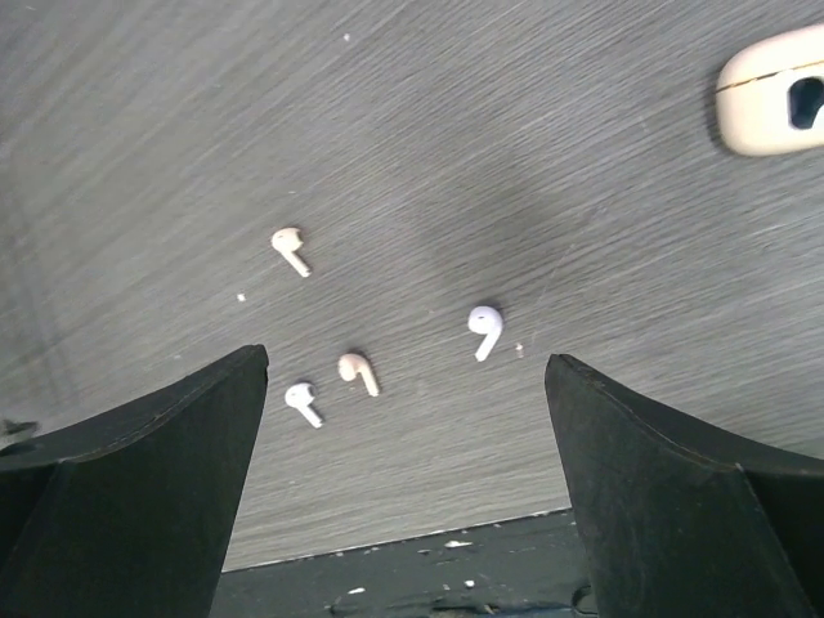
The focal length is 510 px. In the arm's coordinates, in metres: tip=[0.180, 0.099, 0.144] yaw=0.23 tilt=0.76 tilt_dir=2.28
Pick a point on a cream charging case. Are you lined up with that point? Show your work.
Cream charging case: pixel (770, 86)
Going straight down, the gripper lands at: (509, 294)
Error right in the image ~ 0.103 m
Error up in the image ~ 0.094 m
Image right, in the arm's axes = (cos(yaw), sin(yaw)) = (cos(0.23), sin(0.23)) = (0.974, 0.228)
Image up, in the arm's axes = (-sin(yaw), cos(yaw)) = (-0.228, 0.974)
Move = error right * image right + error up * image up = 0.103 * (0.974, 0.228) + 0.094 * (-0.228, 0.974) = (0.079, 0.115) m
Target = tip + move = (0.180, 0.099) + (0.079, 0.115) = (0.259, 0.214) m
Length of the move = sqrt(0.079**2 + 0.115**2) = 0.140 m
Lined up (within 0.02 m)? 0.140 >= 0.02, so no
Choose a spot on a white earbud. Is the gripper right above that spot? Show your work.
White earbud: pixel (484, 321)
Going straight down, the gripper lands at: (509, 294)
Error right in the image ~ -0.009 m
Error up in the image ~ -0.013 m
Image right, in the arm's axes = (cos(yaw), sin(yaw)) = (cos(0.23), sin(0.23)) = (0.974, 0.228)
Image up, in the arm's axes = (-sin(yaw), cos(yaw)) = (-0.228, 0.974)
Move = error right * image right + error up * image up = -0.009 * (0.974, 0.228) + (-0.013) * (-0.228, 0.974) = (-0.006, -0.015) m
Target = tip + move = (0.180, 0.099) + (-0.006, -0.015) = (0.174, 0.084) m
Length of the move = sqrt((-0.006)**2 + (-0.015)**2) = 0.016 m
Lined up (within 0.02 m)? 0.016 < 0.02, so yes
